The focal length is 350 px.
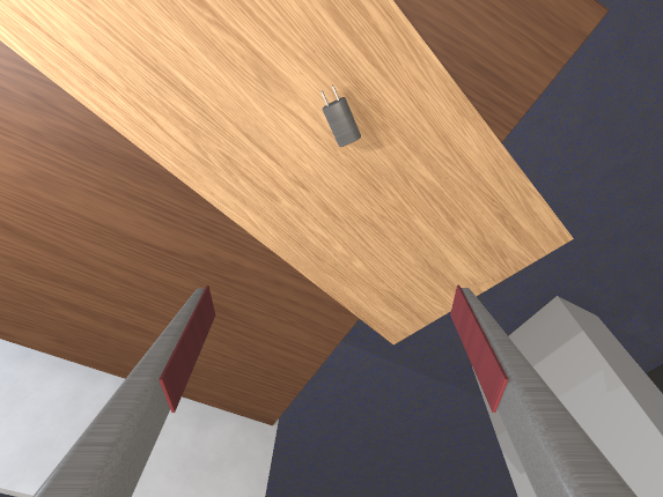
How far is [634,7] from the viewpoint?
0.908 metres

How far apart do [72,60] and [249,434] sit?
0.692m

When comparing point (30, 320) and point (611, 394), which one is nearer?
point (30, 320)

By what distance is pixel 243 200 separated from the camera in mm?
451

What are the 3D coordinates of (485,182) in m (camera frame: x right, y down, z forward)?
(0.188, -0.082, 0.423)

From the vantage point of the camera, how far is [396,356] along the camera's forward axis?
1.716m

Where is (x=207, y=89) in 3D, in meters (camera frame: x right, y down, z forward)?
(-0.137, -0.175, 0.377)

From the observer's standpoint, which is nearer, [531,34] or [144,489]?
[531,34]

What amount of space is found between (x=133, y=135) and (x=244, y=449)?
1.998ft

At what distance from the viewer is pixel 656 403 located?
1.113 meters

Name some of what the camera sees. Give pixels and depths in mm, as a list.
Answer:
- plug (341, 120): 372 mm

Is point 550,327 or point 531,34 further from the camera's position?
point 550,327

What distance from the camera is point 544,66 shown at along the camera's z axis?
0.354 metres

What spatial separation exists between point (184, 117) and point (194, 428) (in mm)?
585

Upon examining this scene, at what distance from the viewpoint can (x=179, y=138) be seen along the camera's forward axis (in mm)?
409

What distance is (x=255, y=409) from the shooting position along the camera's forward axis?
0.723 meters

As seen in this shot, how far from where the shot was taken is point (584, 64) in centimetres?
98.5

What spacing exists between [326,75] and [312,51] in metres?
0.027
